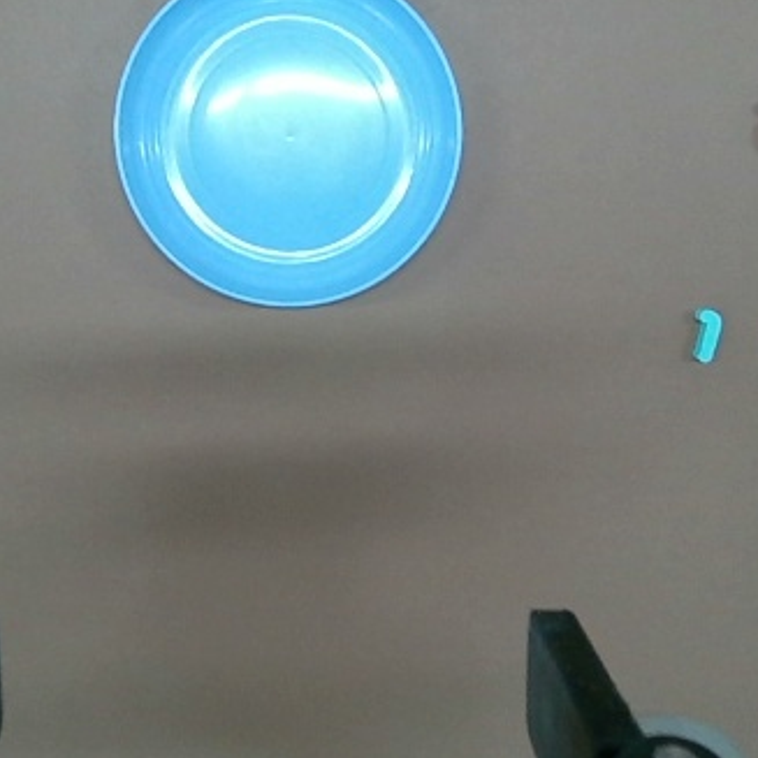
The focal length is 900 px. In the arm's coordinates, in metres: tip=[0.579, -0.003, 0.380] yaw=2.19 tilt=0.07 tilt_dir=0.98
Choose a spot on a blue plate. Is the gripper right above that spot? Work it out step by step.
Blue plate: pixel (288, 130)
Going straight down, the gripper lands at: (288, 299)
Gap right in the picture ≈ 0.002 m
Gap up in the picture ≈ 0.098 m
Picture right, in the arm's axes = (cos(yaw), sin(yaw)) = (cos(2.19), sin(2.19)) = (-0.580, 0.814)
Picture up, in the arm's axes = (-sin(yaw), cos(yaw)) = (-0.814, -0.580)
Move = gap right × picture right + gap up × picture up = 0.002 × (-0.580, 0.814) + 0.098 × (-0.814, -0.580) = (-0.081, -0.055) m
Goal = tip + move = (0.579, -0.003) + (-0.081, -0.055) = (0.498, -0.058) m
Distance to move = √((-0.081)² + (-0.055)²) = 0.098 m
Lined up (within 0.02 m)? 0.098 ≥ 0.02, so no
